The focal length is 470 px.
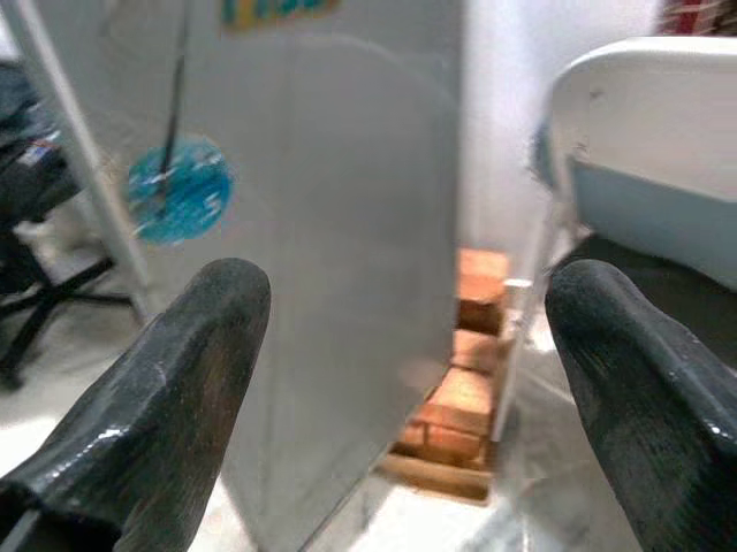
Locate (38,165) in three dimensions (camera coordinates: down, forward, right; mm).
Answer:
(-222, 987, -696)

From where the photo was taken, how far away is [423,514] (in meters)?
0.815

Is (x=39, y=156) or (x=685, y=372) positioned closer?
(x=685, y=372)

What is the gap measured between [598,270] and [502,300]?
0.919 metres

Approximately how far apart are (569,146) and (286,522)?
572 millimetres

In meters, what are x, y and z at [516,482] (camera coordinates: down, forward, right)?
(0.384, 0.842, 0.268)

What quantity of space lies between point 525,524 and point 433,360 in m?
0.319

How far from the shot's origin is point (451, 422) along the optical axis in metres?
0.799

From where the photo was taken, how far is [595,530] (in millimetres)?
768

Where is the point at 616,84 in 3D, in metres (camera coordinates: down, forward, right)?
(-0.189, 0.474, 0.253)

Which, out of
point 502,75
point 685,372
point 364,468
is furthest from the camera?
point 502,75

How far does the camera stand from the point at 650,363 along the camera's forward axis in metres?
0.068

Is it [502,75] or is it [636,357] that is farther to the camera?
[502,75]

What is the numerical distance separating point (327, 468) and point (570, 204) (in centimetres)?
49.4

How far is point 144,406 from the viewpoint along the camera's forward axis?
60 millimetres

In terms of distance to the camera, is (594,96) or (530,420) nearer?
(594,96)

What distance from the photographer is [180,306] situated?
0.078 metres

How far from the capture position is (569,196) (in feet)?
2.169

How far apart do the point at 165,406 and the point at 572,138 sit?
61.3cm

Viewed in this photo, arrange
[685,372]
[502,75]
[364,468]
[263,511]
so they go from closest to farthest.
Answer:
[685,372], [263,511], [364,468], [502,75]

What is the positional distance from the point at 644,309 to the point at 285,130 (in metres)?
0.349

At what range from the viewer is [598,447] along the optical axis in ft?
0.278

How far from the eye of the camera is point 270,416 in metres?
0.463
